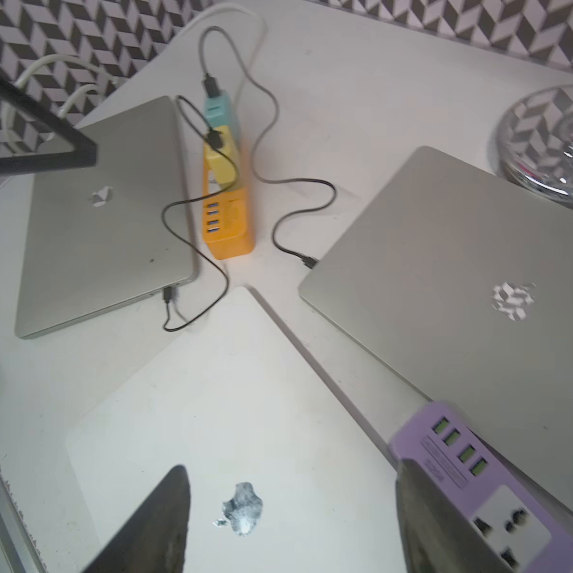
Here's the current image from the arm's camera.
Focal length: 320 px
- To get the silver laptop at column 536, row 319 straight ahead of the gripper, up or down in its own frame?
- It's down in the gripper's frame.
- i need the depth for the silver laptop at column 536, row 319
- Around 25.5 cm.
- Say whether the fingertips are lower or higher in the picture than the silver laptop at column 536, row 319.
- The fingertips are lower in the picture.
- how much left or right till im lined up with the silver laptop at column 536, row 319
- Close to 21.9 cm to the right.
